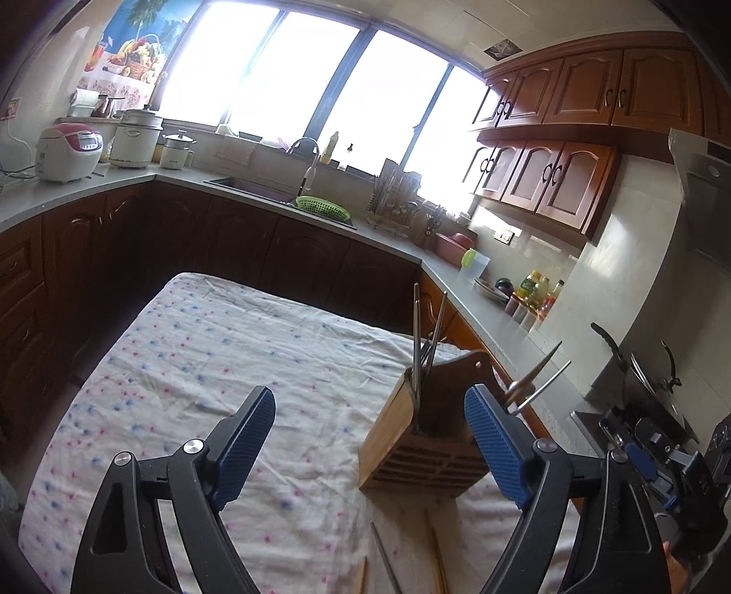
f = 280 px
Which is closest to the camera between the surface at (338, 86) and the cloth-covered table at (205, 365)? cloth-covered table at (205, 365)
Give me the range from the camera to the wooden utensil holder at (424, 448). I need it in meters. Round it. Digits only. 0.24
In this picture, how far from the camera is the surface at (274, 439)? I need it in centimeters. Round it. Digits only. 29
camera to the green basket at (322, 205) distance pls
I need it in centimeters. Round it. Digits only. 127
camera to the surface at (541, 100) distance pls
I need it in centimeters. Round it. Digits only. 89
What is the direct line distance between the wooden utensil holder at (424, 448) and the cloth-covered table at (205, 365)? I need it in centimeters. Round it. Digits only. 29
